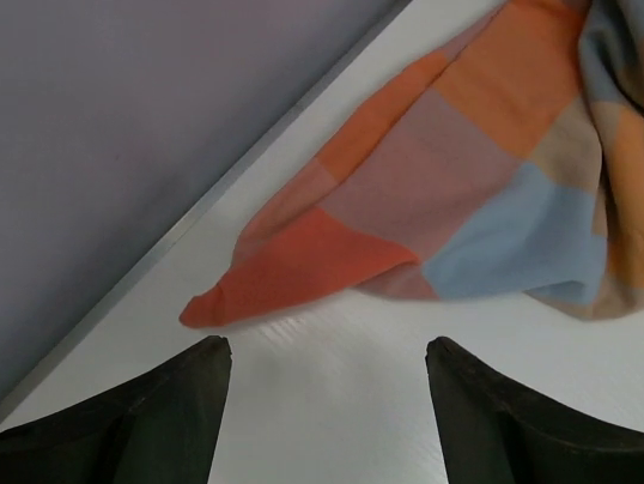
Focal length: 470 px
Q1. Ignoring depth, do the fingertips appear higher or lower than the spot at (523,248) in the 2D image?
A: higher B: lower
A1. B

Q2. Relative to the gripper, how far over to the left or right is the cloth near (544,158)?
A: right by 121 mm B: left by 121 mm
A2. A

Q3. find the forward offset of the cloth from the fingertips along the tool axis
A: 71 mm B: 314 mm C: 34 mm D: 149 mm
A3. D

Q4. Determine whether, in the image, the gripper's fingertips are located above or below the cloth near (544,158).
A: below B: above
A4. A

